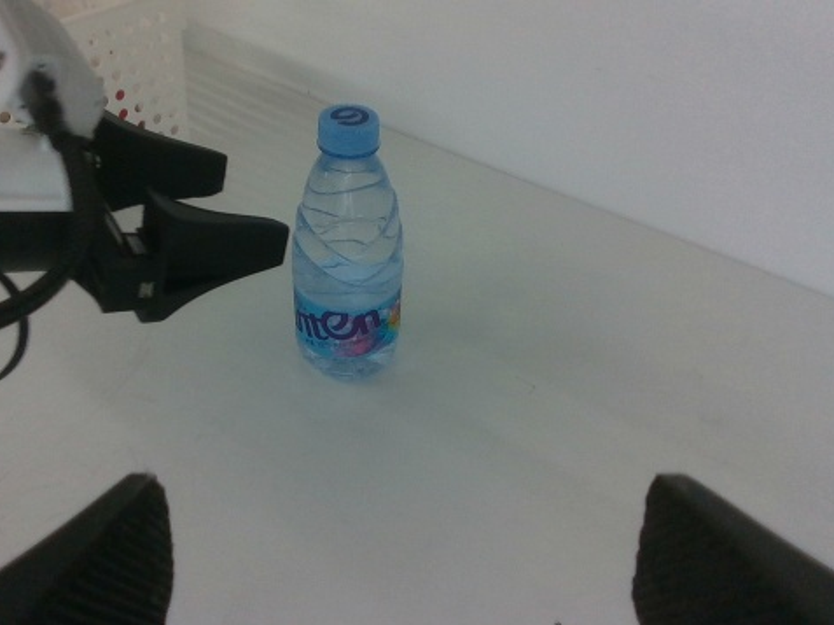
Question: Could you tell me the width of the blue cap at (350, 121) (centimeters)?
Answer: About 3.1 cm across.

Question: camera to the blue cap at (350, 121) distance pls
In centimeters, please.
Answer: 39.9 cm, roughly.

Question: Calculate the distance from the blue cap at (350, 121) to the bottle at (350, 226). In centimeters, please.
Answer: I'd say 5.6 cm.

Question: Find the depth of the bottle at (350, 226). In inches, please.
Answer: About 16.7 in from the camera.

